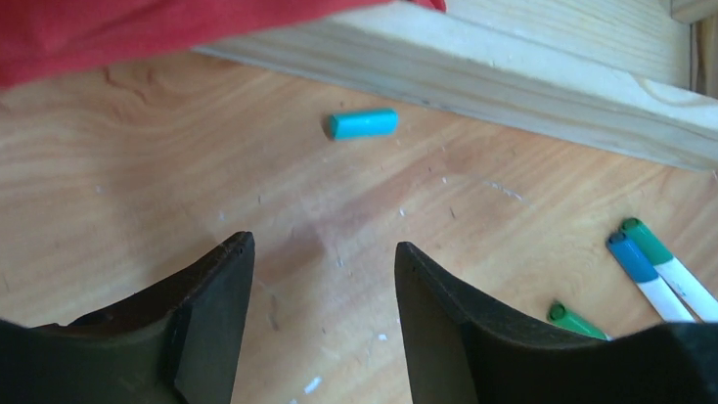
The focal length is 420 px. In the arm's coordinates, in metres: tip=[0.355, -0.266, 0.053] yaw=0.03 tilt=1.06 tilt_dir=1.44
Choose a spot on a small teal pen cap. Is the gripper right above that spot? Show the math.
Small teal pen cap: at (639, 268)
Where the gripper would land: (299, 249)
Offset right in the image ≈ 0.194 m
Offset up in the image ≈ -0.006 m
Image right, in the arm's axes = (cos(yaw), sin(yaw)) = (cos(0.03), sin(0.03)) = (1.000, 0.030)
Image up, in the arm's axes = (-sin(yaw), cos(yaw)) = (-0.030, 1.000)
Move = offset right × image right + offset up × image up = 0.194 × (1.000, 0.030) + (-0.006) × (-0.030, 1.000) = (0.194, 0.000) m
Target = tip + move = (0.355, -0.266) + (0.194, 0.000) = (0.549, -0.266) m
Length of the move = √(0.194² + 0.000²) = 0.194 m
Lined up (within 0.02 m)? 0.194 ≥ 0.02, so no
